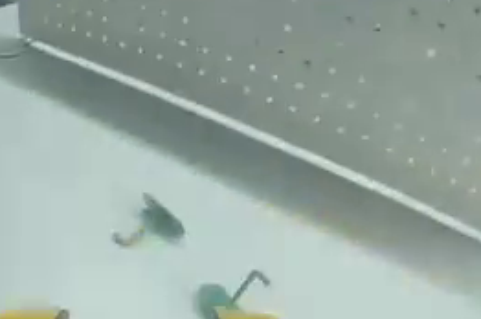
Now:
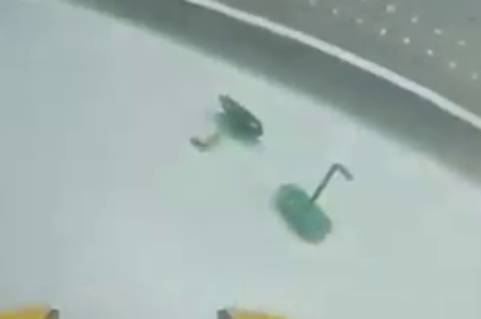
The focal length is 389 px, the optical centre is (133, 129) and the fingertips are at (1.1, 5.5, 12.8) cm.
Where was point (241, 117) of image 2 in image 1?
[163, 216]
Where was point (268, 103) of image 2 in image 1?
[192, 199]
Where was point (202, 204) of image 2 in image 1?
[120, 304]
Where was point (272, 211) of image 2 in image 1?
[192, 311]
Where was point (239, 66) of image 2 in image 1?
[166, 157]
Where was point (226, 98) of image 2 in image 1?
[150, 197]
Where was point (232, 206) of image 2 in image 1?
[151, 305]
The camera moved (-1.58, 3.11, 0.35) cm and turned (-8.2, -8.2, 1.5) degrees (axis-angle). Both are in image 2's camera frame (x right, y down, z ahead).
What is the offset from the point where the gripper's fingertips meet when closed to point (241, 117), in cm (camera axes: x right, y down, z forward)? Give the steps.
In image 1: (163, 216)
Lens distortion: small
With the camera's turn undone = (163, 216) rotated by (8.2, 8.2, -1.5) degrees = (220, 159)
Disparity in y = 159 − 117 = 42 px
Pixels from centre = 159 − 129 = 30 px
Depth = (focal length × move down − pixels from centre × move ahead) ÷ disparity = (389 × 3.11 − 30 × 0.35) ÷ 42 = (1209.79 − 10.5) ÷ 42 = 1199.29 ÷ 42 = 28.6 cm
Right of the camera ≈ 8.1 cm
Down from the camera ≈ -0.9 cm
From the fingertips = (right, down, depth) − fingertips = (8.1, -0.9, 28.6) − (1.1, 5.5, 12.8) = (7.0, -6.4, 15.8) cm
Is that point where the fingertips would close? no
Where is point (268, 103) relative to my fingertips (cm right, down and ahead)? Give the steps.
In image 1: (192, 199)
Lens distortion: small
With the camera's turn undone = (192, 199) rotated by (8.2, 8.2, -1.5) degrees = (250, 142)
Disparity in y = 142 − 103 = 39 px
Pixels from centre = 142 − 129 = 13 px
Depth = (focal length × move down − pixels from centre × move ahead) ÷ disparity = (389 × 3.11 − 13 × 0.35) ÷ 39 = (1209.79 − 4.55) ÷ 39 = 1205.24 ÷ 39 = 30.9 cm
Right of the camera ≈ 11.3 cm
Down from the camera ≈ -2.1 cm
From the fingertips = (right, down, depth) − fingertips = (11.3, -2.1, 30.9) − (1.1, 5.5, 12.8) = (10.2, -7.6, 18.1) cm
Is that point where the fingertips would close? no
